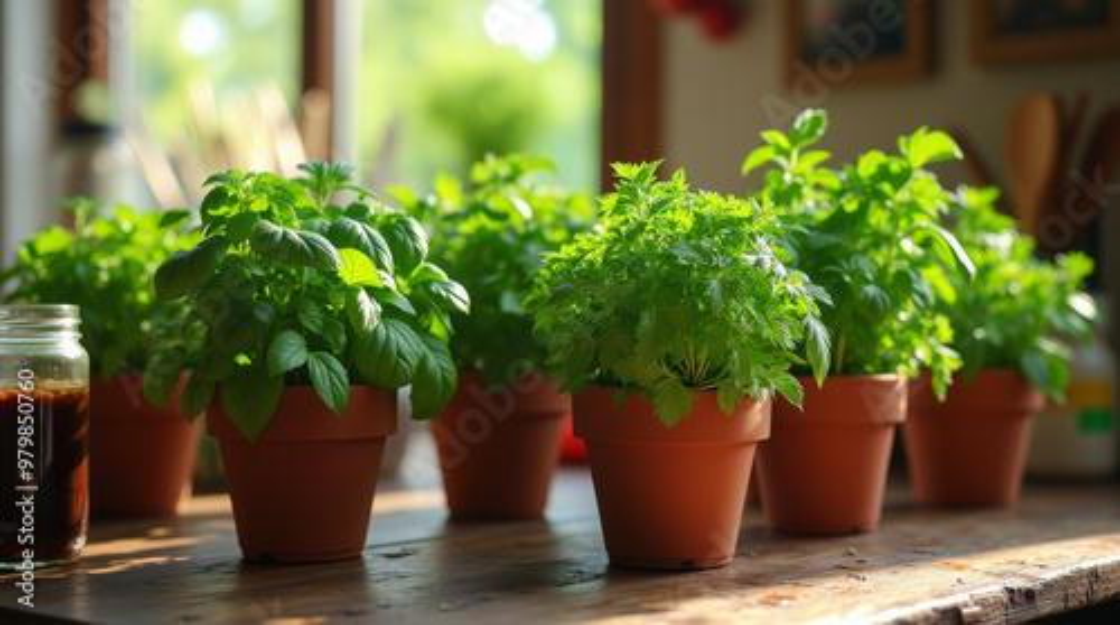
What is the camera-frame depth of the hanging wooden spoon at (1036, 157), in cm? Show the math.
Opposite edges: (1036, 94), (1031, 235)
Physical span across the line of sight ~ 20.1 cm
Span in pixels = sqrt((1036 - 1031)**2 + (235 - 94)**2) = 141 px
Focal length ~ 1270 px
Depth = focal length * physical span / span in pixels = 1270 * 20.1 / 141 = 181.0 cm
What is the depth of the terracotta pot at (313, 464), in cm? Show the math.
Opposite edges: (208, 429), (396, 429)
Physical span across the line of sight ~ 16.0 cm
Span in pixels = 396 - 208 = 188 px
Depth = focal length * physical span / span in pixels = 1270 * 16.0 / 188 = 108.1 cm
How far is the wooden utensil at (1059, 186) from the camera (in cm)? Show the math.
Opposite edges: (1079, 93), (1061, 249)
Physical span across the line of sight ~ 22.3 cm
Span in pixels = sqrt((1079 - 1061)**2 + (249 - 93)**2) = 157 px
Depth = focal length * physical span / span in pixels = 1270 * 22.3 / 157 = 180.4 cm
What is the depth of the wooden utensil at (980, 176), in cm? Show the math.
Opposite edges: (948, 129), (1009, 215)
Physical span across the line of sight ~ 15.6 cm
Span in pixels = sqrt((1009 - 948)**2 + (215 - 129)**2) = 105 px
Depth = focal length * physical span / span in pixels = 1270 * 15.6 / 105 = 188.7 cm
